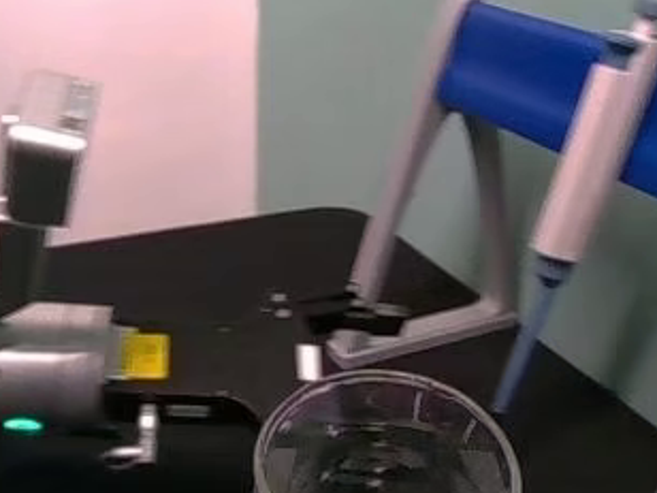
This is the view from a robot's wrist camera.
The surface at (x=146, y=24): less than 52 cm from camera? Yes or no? no
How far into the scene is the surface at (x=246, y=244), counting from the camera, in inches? 32.1 in
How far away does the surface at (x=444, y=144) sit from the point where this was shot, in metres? 0.770 m
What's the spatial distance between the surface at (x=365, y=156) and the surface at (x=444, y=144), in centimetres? 14.2 cm
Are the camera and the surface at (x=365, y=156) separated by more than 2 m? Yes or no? no
